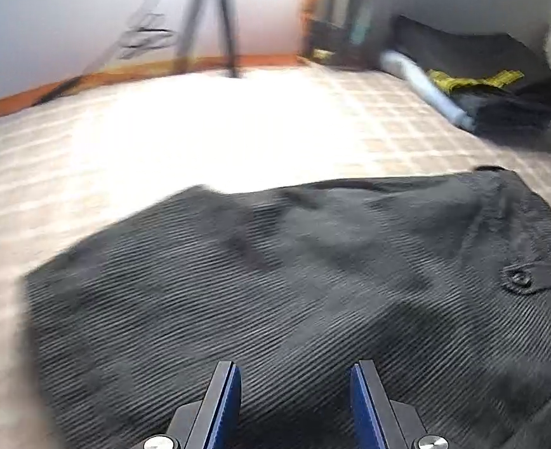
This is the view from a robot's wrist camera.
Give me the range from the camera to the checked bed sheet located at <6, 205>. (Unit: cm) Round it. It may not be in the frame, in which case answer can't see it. 30
